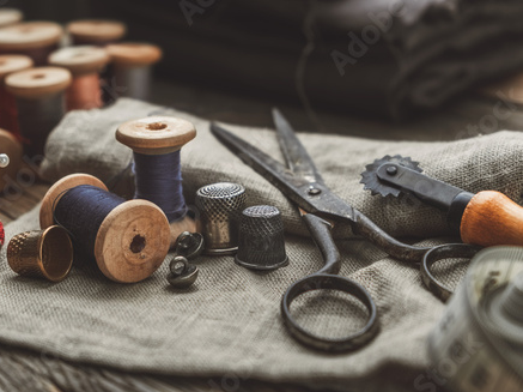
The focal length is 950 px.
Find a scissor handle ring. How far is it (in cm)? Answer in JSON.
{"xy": [330, 285], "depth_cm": 34.8}
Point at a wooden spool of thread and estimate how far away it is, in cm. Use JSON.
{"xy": [108, 227], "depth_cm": 35.7}
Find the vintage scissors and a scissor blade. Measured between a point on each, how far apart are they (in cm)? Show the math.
Vintage scissors: at (321, 231), depth: about 37.1 cm
Scissor blade: at (286, 179), depth: about 40.3 cm
Difference in the image plane: about 2.4 cm
Depth difference = 40.3 - 37.1 = 3.2 cm
Total distance = sqrt(difference in the image plane^2 + depth difference^2) = sqrt(2.4^2 + 3.2^2) = 4.0 cm
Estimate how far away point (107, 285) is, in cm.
36.8
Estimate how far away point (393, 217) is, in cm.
38.5
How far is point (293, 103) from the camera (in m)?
0.584
